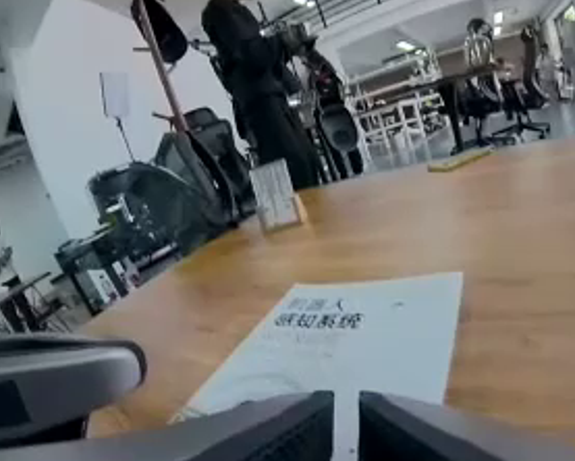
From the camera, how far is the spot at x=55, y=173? approximately 8.8 feet
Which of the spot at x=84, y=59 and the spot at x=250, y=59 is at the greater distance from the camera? the spot at x=84, y=59
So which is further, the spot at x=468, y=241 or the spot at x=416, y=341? the spot at x=468, y=241
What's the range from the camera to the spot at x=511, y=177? approximately 1.5 feet
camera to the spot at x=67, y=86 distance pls approximately 9.2 feet
